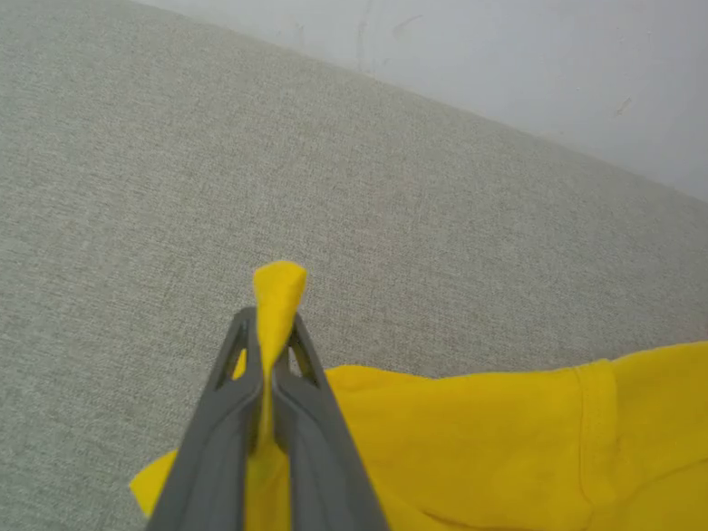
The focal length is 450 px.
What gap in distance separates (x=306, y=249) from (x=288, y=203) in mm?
29

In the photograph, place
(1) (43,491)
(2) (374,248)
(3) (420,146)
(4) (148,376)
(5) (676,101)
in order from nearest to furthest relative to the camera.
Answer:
1. (1) (43,491)
2. (4) (148,376)
3. (2) (374,248)
4. (3) (420,146)
5. (5) (676,101)

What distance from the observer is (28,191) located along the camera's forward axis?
17.3 cm

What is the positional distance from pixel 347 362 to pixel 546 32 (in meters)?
0.390

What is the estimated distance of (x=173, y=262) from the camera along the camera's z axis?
0.572 feet

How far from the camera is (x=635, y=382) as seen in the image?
0.190 metres

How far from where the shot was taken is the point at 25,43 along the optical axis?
23.8cm

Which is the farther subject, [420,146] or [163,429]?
[420,146]

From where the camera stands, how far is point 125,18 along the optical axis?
0.953 ft

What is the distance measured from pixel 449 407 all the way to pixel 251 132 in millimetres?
172

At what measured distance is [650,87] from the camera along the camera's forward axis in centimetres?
45.1

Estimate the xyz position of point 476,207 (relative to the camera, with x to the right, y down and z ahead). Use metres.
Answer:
(0.066, -0.031, 0.258)

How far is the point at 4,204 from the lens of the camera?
166 mm

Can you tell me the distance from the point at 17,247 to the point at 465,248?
20.1 cm

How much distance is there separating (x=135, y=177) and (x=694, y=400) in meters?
0.256

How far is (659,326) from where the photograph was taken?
9.61 inches

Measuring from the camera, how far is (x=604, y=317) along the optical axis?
0.769ft

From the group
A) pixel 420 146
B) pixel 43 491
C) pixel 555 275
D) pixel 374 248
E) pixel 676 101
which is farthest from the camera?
pixel 676 101

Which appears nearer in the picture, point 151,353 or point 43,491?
point 43,491

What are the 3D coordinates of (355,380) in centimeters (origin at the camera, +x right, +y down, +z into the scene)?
(0.0, 4.0, 15.9)

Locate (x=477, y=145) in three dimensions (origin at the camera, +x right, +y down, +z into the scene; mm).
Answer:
(79, -79, 307)

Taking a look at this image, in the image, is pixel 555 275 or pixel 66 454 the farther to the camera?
pixel 555 275

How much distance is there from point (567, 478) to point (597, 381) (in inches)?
1.47
